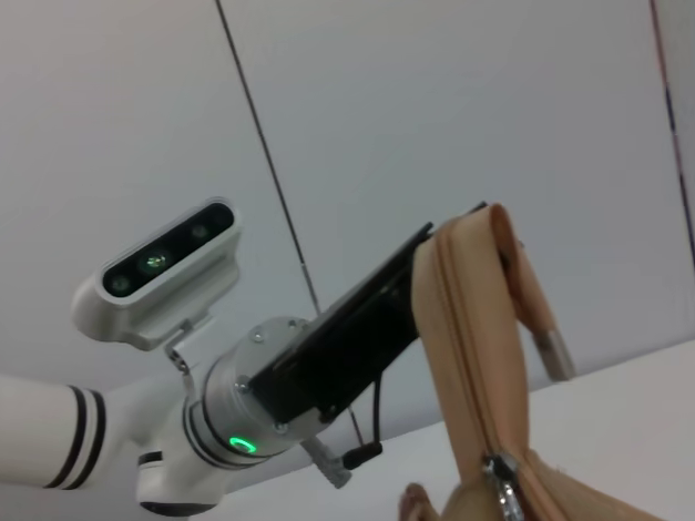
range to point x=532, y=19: 62.9 cm
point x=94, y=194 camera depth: 64.3 cm
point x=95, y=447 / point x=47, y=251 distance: 35.3 cm
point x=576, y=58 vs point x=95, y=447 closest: Point x=95, y=447
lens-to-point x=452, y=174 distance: 66.4 cm
